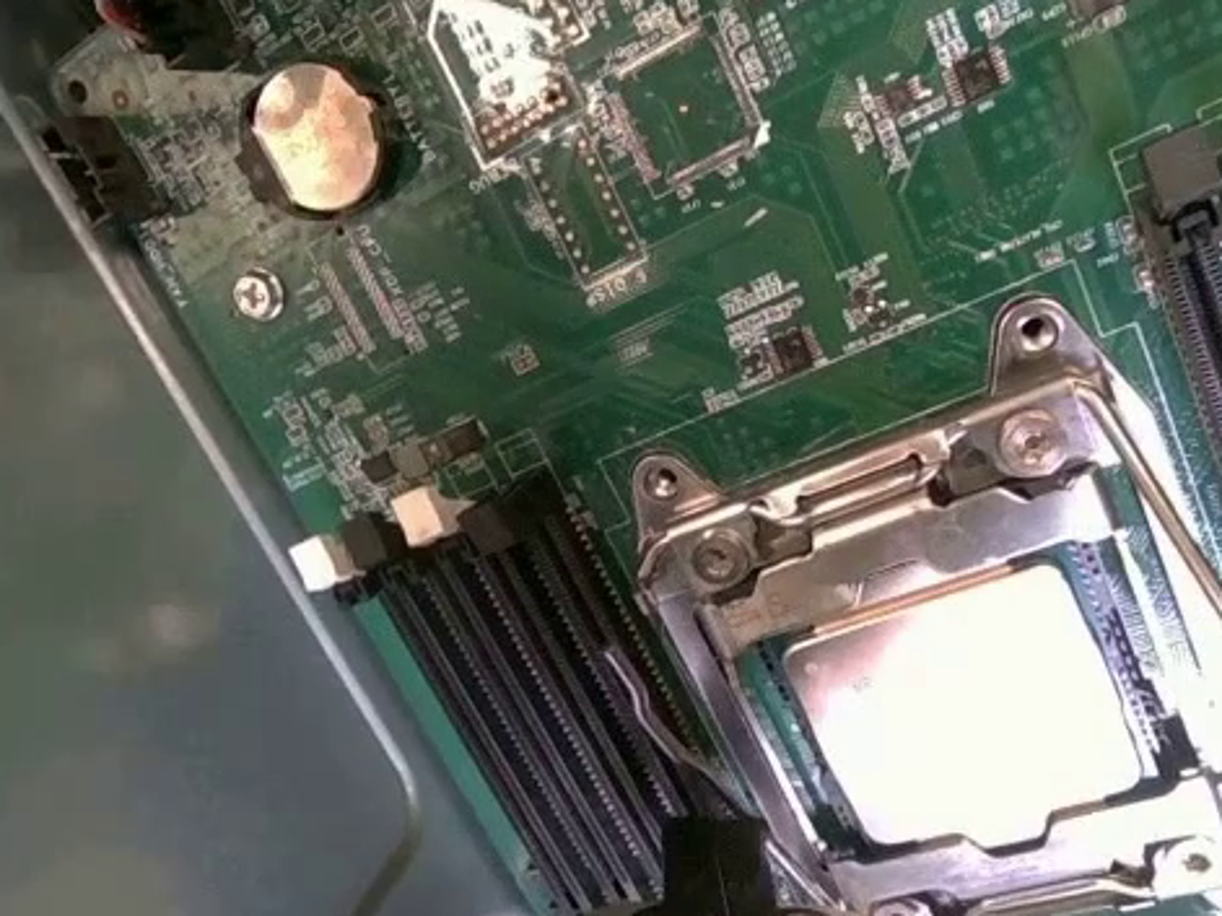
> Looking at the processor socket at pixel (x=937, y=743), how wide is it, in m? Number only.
0.043
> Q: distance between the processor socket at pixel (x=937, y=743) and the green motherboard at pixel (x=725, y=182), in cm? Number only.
8.6
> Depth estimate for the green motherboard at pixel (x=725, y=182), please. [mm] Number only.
137
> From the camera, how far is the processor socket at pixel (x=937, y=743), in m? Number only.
0.151
